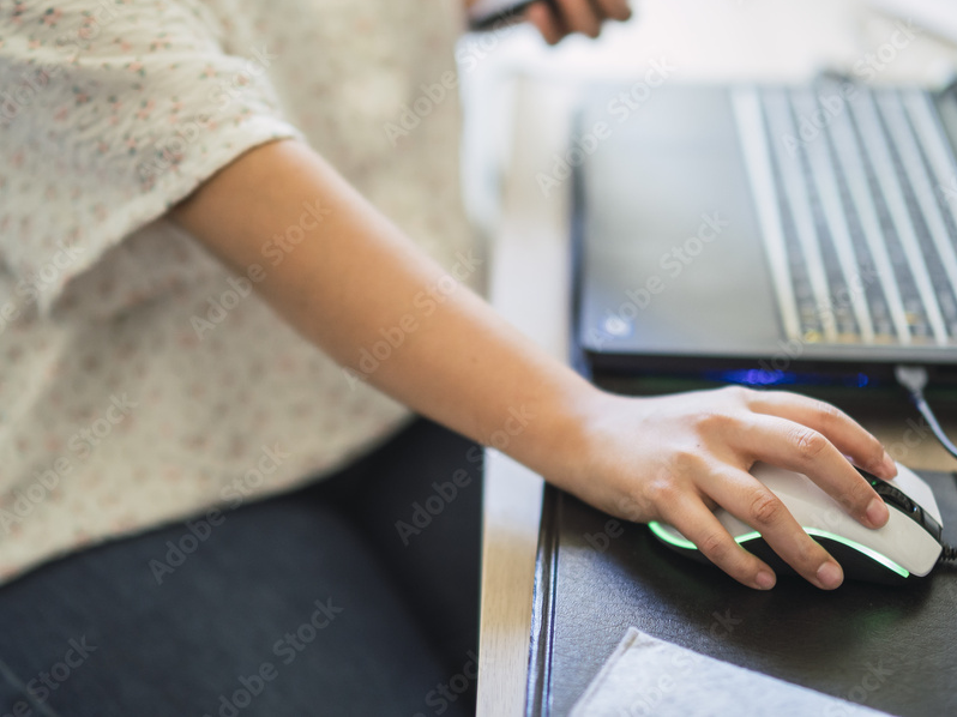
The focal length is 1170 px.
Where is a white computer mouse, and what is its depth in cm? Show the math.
Position in the image: (841, 529)
Edges: (649, 524), (939, 531)
Span in pixels = √((939 − 649)² + (531 − 524)²) = 290 px
Real span ≈ 11.8 cm
Distance = focal length × real span / span in pixels = 1170 × 11.8 / 290 = 47.6 cm
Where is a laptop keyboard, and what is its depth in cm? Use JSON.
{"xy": [870, 220], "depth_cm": 63.4}
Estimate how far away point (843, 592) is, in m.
0.478
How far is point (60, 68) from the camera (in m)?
0.512
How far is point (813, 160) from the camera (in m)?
0.682
